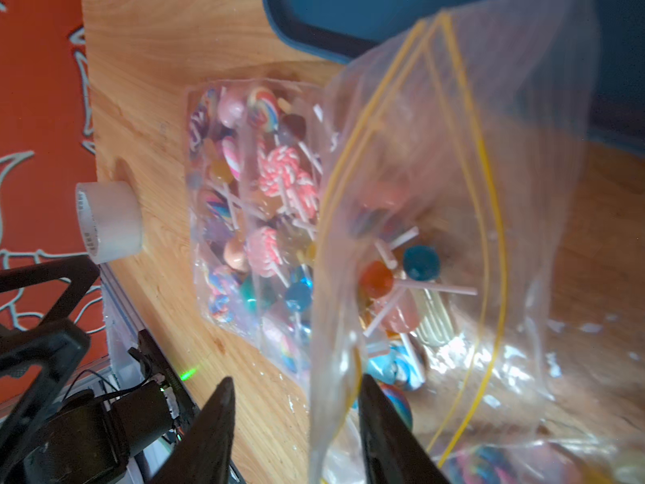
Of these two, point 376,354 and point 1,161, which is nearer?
point 376,354

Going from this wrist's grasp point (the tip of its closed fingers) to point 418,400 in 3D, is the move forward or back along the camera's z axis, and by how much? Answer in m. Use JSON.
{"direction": "forward", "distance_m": 0.039}

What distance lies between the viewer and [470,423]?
0.124 m

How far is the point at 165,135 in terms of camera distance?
23.9cm

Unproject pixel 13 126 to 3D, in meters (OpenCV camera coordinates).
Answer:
(-0.433, -0.150, 0.336)

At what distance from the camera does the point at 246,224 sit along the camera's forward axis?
15.4 cm

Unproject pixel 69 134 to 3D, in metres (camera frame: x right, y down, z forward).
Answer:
(-0.398, -0.158, 0.386)

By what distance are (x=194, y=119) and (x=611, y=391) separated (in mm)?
230

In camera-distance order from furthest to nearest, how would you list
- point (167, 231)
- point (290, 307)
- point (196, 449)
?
point (167, 231)
point (290, 307)
point (196, 449)

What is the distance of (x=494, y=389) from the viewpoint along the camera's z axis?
11.6cm

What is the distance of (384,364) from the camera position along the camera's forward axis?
13.0cm

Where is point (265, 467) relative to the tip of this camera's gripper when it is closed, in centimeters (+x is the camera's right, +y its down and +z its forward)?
(-4.4, 14.0, 14.8)

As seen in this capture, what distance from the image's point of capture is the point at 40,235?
40.8cm

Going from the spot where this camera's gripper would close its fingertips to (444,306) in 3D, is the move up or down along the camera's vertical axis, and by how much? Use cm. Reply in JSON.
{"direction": "up", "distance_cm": 2.4}

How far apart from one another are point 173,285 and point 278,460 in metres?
0.194

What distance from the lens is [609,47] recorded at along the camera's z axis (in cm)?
8.0

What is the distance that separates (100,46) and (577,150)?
0.442m

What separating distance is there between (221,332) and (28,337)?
0.154 meters

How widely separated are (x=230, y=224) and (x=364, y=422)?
121 millimetres

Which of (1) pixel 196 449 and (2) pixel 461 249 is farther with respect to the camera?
(2) pixel 461 249

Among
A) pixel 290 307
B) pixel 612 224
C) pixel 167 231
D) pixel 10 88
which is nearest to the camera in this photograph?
pixel 612 224

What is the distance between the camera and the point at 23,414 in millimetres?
104

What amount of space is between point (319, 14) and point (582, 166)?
117 mm

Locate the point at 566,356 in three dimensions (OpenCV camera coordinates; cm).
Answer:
(8.2, 3.6, 10.1)

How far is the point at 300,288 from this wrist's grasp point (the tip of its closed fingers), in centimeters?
5.1

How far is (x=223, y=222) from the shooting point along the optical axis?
170 mm

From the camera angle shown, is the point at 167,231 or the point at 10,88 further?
the point at 10,88
